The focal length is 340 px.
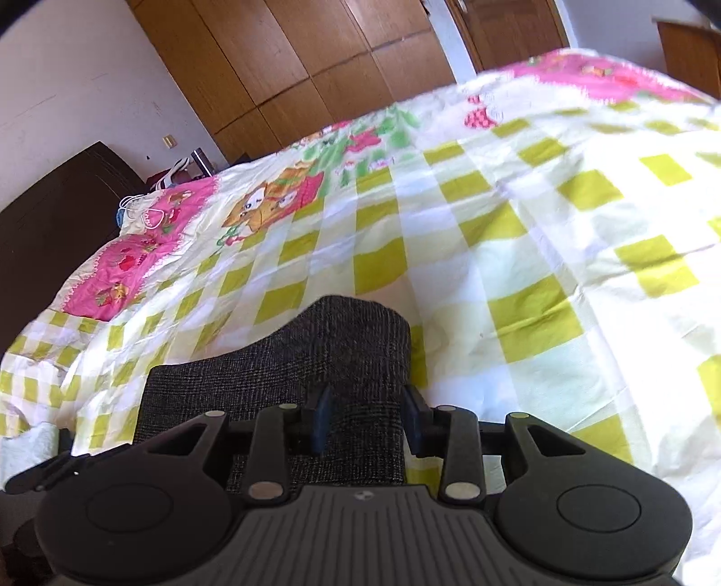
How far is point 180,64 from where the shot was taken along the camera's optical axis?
5.302 feet

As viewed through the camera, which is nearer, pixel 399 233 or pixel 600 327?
pixel 600 327

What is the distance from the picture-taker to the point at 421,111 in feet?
2.252

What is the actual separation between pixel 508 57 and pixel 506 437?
2.968m

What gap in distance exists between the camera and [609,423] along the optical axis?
141 millimetres

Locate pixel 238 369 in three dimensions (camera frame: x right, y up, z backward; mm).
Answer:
(-86, -39, -216)

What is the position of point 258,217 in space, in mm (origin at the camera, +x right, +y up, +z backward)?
(-211, 189, -630)

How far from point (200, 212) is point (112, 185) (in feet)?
2.236

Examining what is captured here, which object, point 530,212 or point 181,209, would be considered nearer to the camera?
point 530,212

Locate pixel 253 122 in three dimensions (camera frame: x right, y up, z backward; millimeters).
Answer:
(-770, 1313, -1980)

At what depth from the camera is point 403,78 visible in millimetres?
1747

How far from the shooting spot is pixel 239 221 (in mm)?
681

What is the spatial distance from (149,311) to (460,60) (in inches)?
101.96

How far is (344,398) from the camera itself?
0.173m

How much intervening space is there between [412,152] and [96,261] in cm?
95.5

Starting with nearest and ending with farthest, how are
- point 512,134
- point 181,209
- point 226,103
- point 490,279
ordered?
point 490,279 → point 512,134 → point 181,209 → point 226,103

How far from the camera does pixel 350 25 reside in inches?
59.07

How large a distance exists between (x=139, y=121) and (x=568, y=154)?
2.123m

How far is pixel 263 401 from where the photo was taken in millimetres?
189

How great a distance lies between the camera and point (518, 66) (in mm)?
789

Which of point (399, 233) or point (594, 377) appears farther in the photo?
point (399, 233)

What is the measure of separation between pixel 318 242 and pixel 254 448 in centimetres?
36.4

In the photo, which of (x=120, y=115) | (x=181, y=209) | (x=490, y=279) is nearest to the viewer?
(x=490, y=279)
